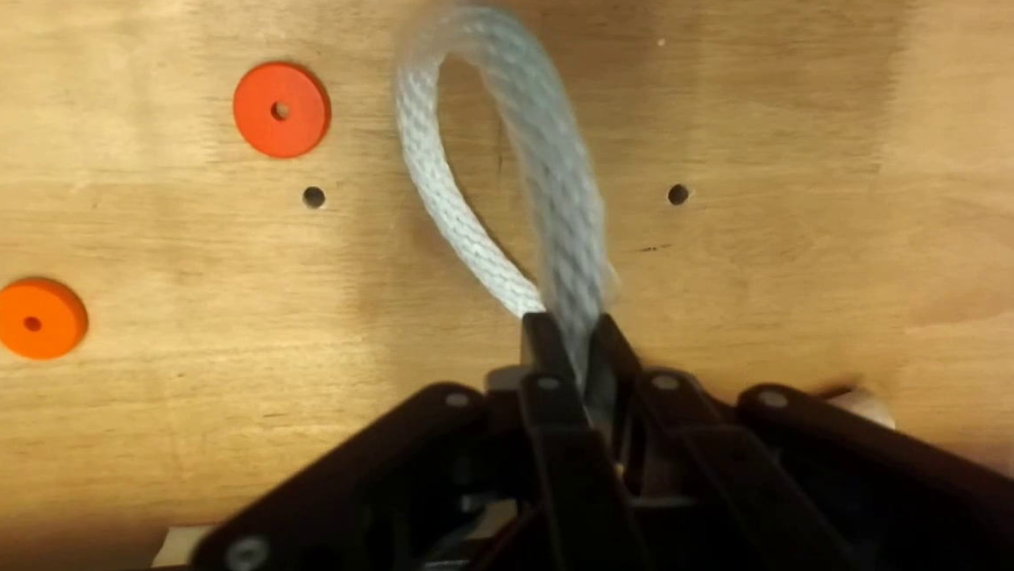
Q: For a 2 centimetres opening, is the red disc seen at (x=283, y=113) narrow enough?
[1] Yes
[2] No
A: [2] No
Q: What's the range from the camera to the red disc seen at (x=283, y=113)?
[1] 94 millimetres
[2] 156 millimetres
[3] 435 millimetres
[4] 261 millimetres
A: [4] 261 millimetres
